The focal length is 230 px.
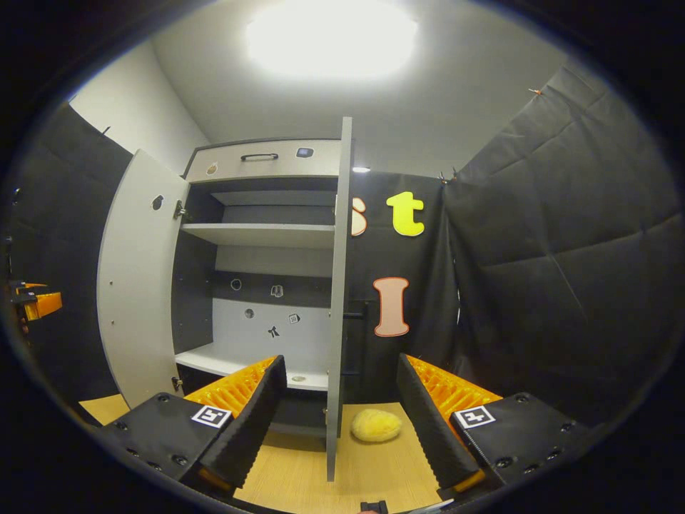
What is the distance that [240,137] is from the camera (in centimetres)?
171.3

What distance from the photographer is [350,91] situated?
3.907 feet

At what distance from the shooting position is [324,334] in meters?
0.732

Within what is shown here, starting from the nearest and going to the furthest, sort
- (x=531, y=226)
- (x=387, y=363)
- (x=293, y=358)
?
1. (x=531, y=226)
2. (x=293, y=358)
3. (x=387, y=363)

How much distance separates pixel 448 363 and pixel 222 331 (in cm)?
93.5

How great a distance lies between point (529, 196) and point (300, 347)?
0.928 metres

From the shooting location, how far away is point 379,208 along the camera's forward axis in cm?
105.3

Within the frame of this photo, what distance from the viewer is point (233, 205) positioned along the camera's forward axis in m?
0.776

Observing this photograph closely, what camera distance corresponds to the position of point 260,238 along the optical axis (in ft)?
2.098

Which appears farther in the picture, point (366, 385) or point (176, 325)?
point (366, 385)

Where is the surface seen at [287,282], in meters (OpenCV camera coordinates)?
(-0.185, 0.097, 0.760)

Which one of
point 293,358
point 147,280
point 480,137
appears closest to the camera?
point 147,280

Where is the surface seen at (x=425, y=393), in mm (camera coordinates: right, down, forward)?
(40, 75, 88)

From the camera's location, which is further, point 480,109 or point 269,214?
point 480,109

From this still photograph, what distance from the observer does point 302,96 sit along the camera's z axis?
126.1 centimetres

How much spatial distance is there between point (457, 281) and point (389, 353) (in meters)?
0.457

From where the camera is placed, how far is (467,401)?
0.246 feet

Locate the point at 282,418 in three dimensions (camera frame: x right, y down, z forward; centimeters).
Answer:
(-15.6, 47.4, 44.2)

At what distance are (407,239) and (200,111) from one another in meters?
2.029

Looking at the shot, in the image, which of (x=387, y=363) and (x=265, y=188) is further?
(x=387, y=363)

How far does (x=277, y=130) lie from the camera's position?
167.2cm

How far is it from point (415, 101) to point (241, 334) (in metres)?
1.797

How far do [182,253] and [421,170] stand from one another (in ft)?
4.310
